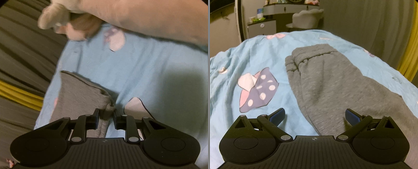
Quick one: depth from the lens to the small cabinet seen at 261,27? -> around 93.5 centimetres
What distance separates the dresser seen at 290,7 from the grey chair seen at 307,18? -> around 31.4 centimetres
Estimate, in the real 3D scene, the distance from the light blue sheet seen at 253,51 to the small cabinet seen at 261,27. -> around 98.6 centimetres
